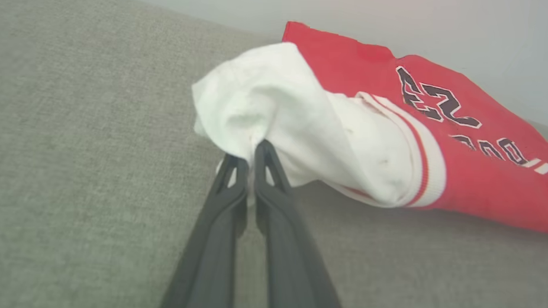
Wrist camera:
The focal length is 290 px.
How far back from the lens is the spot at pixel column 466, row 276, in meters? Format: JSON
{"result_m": 0.174}
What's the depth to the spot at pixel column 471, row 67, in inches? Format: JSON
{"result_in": 20.4}
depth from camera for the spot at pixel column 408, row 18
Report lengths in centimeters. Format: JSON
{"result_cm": 44.8}
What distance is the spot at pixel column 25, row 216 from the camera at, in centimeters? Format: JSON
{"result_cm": 11.9}
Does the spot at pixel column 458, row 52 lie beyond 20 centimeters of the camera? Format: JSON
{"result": true}
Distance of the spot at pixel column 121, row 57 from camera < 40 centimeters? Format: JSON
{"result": true}
